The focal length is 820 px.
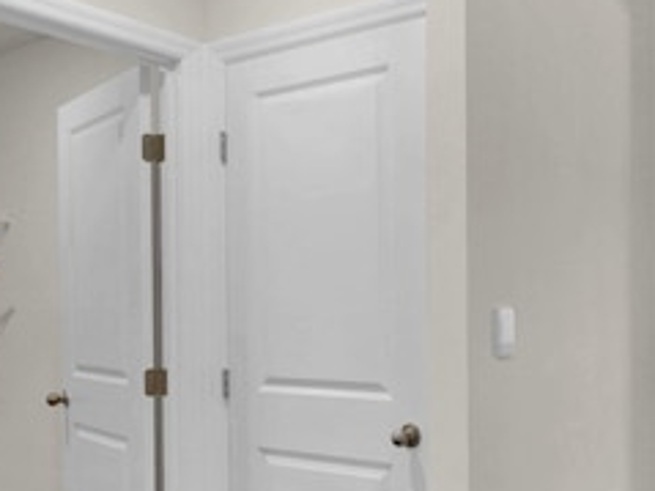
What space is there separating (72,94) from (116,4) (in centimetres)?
128

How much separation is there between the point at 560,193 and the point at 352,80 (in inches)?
25.6

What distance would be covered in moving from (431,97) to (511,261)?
17.3 inches

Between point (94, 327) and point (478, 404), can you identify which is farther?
point (94, 327)

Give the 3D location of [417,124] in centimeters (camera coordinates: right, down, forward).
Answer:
(25, -31, 220)

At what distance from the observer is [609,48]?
8.27 ft

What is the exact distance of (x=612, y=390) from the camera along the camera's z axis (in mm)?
2458

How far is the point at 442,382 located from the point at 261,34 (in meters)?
1.26

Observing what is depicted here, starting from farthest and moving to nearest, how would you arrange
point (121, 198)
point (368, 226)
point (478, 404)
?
1. point (121, 198)
2. point (368, 226)
3. point (478, 404)

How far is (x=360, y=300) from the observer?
2.30m

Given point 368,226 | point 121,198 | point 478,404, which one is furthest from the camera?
point 121,198

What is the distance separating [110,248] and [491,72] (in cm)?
155

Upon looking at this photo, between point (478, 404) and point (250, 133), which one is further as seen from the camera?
point (250, 133)

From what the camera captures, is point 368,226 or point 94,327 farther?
point 94,327

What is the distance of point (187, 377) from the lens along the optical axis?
105 inches

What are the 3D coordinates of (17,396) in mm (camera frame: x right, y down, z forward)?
(-1322, 694, 4082)

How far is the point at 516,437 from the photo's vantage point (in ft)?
6.56

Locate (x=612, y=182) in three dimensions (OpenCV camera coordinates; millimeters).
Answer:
(899, -205, 2512)

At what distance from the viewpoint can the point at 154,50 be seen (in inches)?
107

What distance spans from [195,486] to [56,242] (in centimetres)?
167

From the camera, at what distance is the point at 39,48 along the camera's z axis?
13.4 feet

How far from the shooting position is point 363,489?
2.26 metres

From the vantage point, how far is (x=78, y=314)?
3.22 metres
